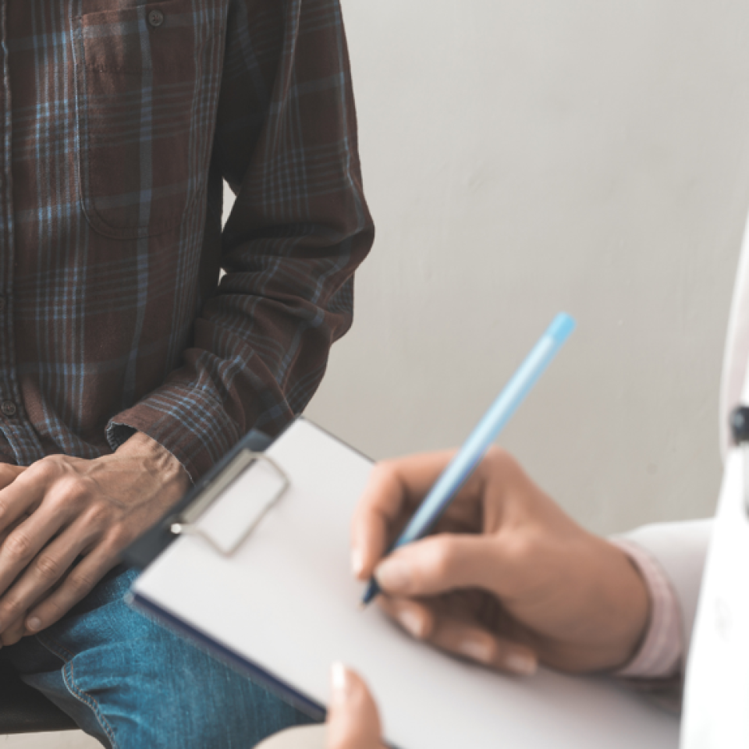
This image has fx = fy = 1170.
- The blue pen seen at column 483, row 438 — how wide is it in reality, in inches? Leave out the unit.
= 0.4
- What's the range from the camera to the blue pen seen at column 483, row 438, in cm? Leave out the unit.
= 51.8
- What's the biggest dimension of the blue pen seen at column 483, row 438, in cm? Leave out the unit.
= 15.7
